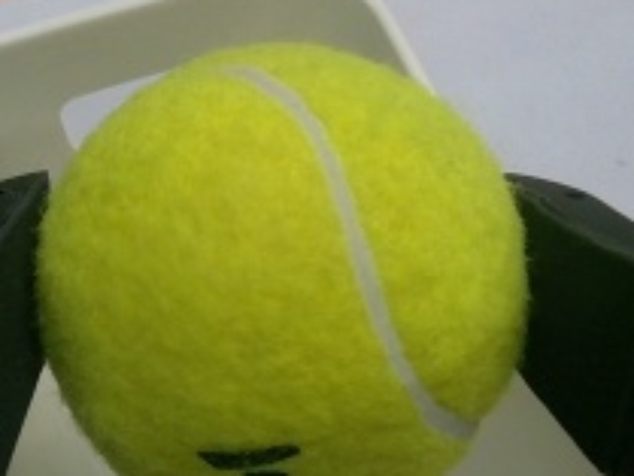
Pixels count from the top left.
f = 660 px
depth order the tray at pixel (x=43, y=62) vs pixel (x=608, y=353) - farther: tray at pixel (x=43, y=62)
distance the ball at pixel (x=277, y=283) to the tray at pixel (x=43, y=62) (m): 0.10
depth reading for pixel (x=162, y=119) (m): 0.07
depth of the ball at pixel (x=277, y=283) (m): 0.06
